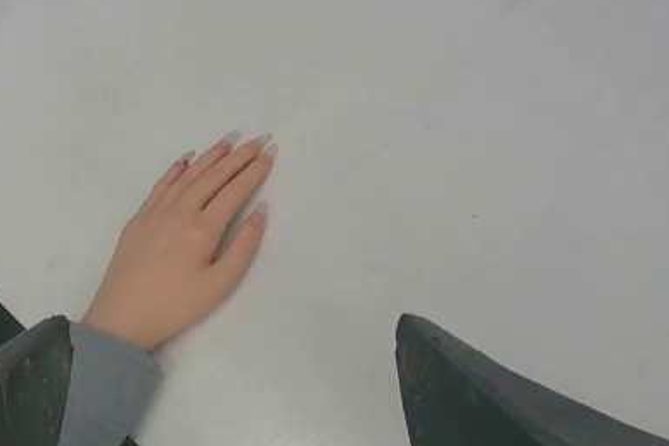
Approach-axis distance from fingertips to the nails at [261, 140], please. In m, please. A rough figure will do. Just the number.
0.30

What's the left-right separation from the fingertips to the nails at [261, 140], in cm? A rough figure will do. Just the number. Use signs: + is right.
2

